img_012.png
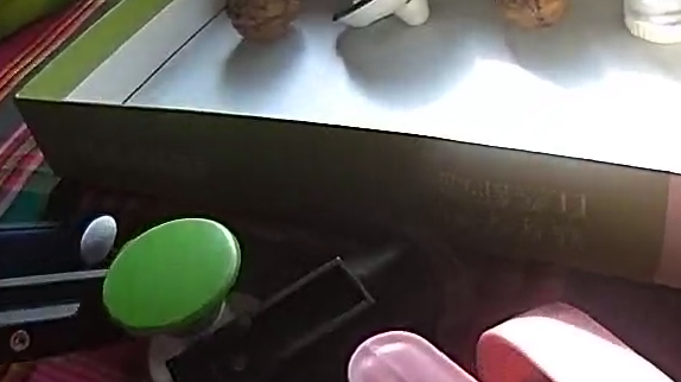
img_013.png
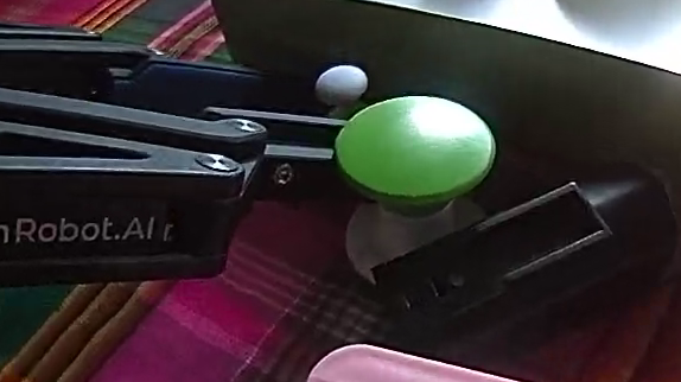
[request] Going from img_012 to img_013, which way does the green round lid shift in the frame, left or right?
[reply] right
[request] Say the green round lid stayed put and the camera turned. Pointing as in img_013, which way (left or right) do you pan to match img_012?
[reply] right
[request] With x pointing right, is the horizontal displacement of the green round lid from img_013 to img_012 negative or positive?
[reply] negative
